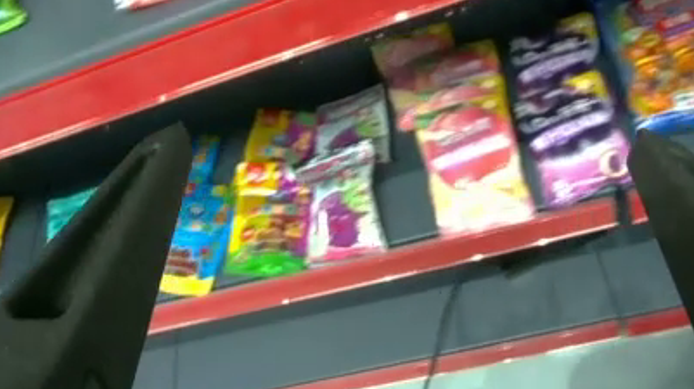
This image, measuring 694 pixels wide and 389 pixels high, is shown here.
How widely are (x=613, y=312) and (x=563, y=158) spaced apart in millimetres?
420

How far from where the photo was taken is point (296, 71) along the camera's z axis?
2.777 ft

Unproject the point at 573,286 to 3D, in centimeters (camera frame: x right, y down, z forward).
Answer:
(39.3, 16.0, 97.4)

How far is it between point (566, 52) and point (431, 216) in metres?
0.27

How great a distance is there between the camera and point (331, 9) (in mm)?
348

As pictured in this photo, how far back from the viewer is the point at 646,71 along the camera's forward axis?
0.64 meters

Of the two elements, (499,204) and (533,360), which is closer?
(499,204)

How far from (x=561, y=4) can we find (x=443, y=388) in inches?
27.40

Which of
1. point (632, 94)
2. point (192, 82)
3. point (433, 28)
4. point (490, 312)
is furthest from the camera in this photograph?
point (490, 312)

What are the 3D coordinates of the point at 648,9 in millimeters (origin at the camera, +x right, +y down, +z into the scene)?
(370, -227, 672)

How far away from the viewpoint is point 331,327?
1090 mm

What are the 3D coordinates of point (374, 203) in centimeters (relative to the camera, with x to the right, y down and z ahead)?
(3.5, 1.1, 71.5)

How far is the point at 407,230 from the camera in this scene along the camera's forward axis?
2.324 ft

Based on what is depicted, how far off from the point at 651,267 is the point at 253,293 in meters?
0.66

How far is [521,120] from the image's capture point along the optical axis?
700 millimetres

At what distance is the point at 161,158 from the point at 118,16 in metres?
0.33

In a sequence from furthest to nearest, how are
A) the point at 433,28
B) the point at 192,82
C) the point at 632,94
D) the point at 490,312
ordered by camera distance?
the point at 490,312 → the point at 433,28 → the point at 632,94 → the point at 192,82

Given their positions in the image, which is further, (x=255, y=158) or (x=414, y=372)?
(x=414, y=372)

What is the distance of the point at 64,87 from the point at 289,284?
42.7cm

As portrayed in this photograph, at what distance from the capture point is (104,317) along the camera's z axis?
0.291ft

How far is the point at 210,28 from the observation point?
363 millimetres

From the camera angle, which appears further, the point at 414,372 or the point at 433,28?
the point at 414,372

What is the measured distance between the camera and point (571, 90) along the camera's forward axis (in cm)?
68.4
